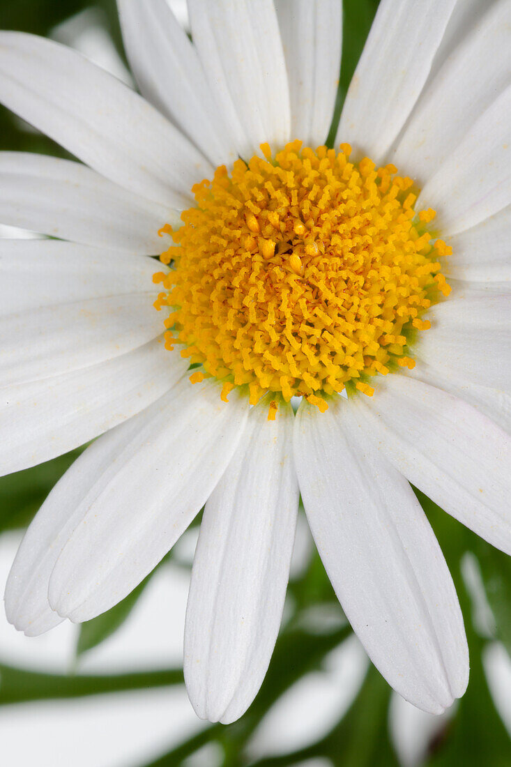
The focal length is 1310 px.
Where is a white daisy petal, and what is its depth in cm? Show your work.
Pixel: (242, 570)
Opposite edges: (214, 720), (267, 405)
Size in the image = √((267 - 214)² + (720 - 405)²) = 319 px
Physical size ≈ 1.7 cm
Distance = focal length · physical size / size in the image = 1310 · 1.7 / 319 = 7.0 cm
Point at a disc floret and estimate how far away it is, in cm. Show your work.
Pixel: (302, 275)
Opposite edges: (159, 307), (440, 240)
Size in the image = √((440 - 159)² + (307 - 240)²) = 289 px
Physical size ≈ 1.5 cm
Distance = focal length · physical size / size in the image = 1310 · 1.5 / 289 = 6.8 cm
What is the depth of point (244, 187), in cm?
7.1
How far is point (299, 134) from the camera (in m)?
0.07
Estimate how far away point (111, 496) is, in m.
0.07
